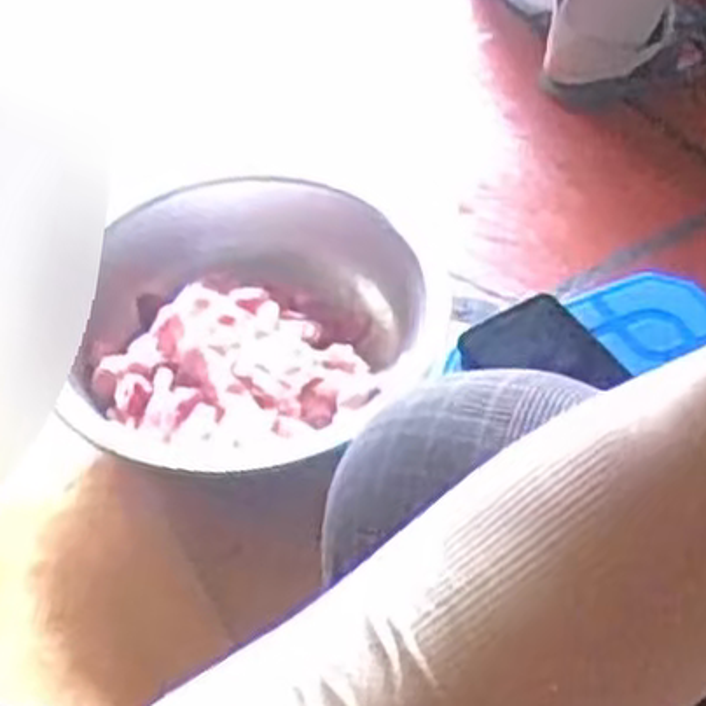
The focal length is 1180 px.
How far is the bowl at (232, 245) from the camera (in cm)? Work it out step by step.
Edges: (84, 329), (445, 329)
True size ≈ 31.3 cm
Size in pixels = 445 − 84 = 361 px
Distance from the camera = focal length × true size ÷ size in pixels = 1180 × 31.3 ÷ 361 = 102.3 cm
